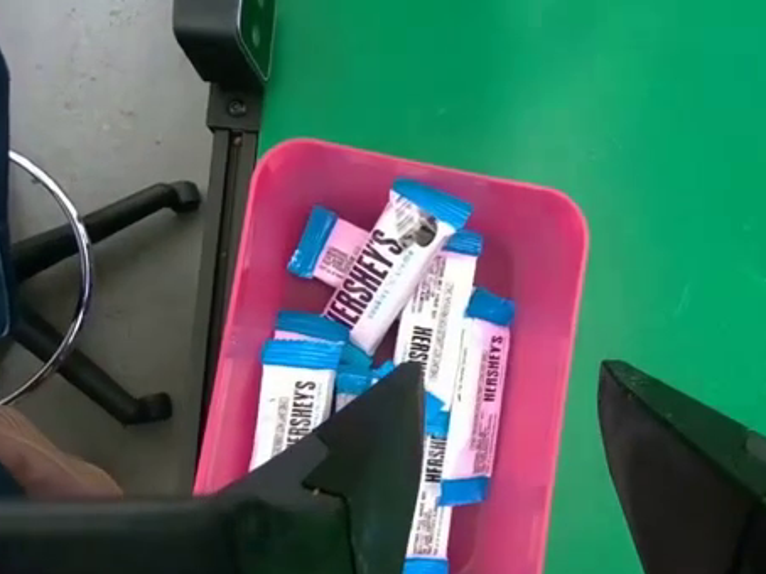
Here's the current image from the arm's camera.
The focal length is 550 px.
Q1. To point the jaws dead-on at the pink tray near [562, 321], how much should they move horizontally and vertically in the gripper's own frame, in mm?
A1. 30 millimeters right, 30 millimeters down.

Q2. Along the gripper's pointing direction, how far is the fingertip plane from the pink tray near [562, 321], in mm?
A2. Approximately 106 millimeters.

